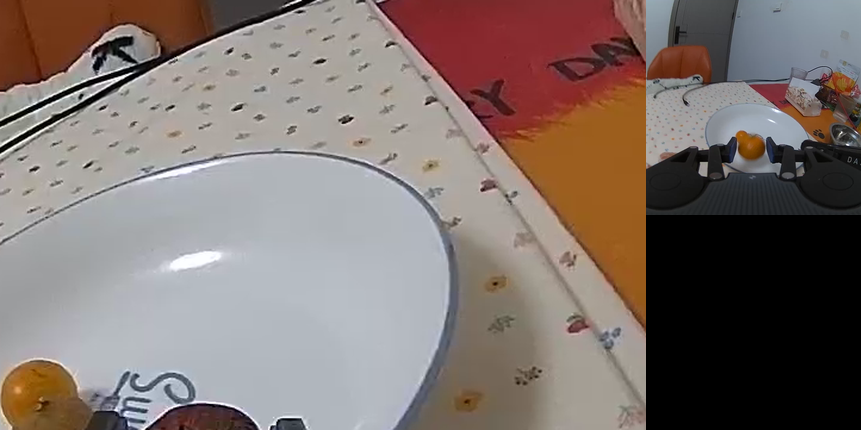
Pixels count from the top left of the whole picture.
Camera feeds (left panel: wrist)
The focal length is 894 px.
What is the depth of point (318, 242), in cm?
29.0
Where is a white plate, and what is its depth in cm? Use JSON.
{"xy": [237, 246], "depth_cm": 31.3}
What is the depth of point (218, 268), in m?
0.313
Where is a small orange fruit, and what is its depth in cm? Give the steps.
Pixel: (38, 392)
Edge pixels: (0, 403), (68, 370)
Size in pixels = √((68 − 0)² + (403 − 370)²) = 76 px
True size ≈ 2.5 cm
Depth = focal length × true size ÷ size in pixels = 894 × 2.5 ÷ 76 = 29.4 cm
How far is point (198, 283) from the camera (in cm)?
31.4
